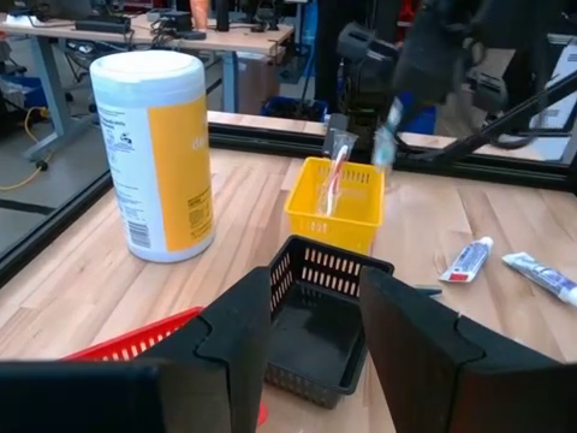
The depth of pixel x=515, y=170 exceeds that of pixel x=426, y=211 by 3.7 inches.
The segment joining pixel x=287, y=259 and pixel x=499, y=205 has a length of 14.9 inches.
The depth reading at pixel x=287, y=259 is 16.5 inches.
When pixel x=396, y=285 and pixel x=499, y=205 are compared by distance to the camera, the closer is pixel x=396, y=285.
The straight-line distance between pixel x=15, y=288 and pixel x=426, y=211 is 20.8 inches.
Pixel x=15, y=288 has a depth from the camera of 15.8 inches.
